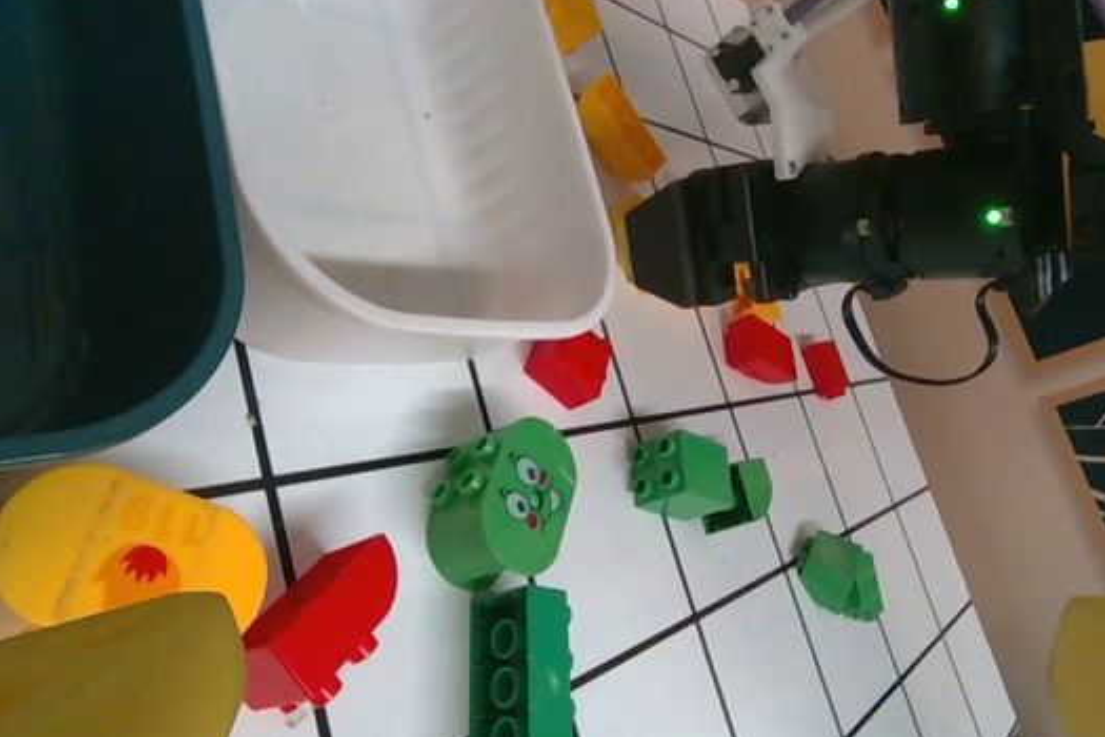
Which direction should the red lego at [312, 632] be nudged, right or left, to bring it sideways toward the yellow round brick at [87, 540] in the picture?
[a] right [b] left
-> b
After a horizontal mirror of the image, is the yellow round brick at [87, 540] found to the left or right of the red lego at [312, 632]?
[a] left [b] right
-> b
